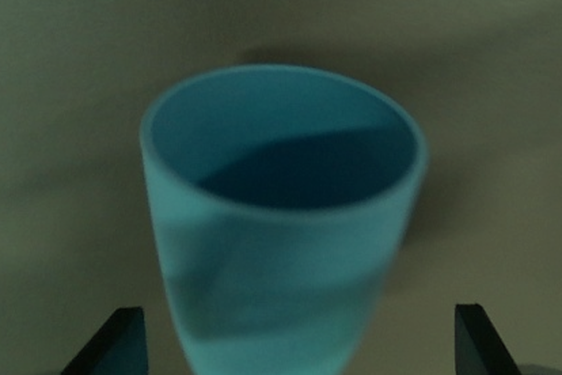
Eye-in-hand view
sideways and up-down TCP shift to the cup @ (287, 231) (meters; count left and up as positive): (0.00, 0.04)
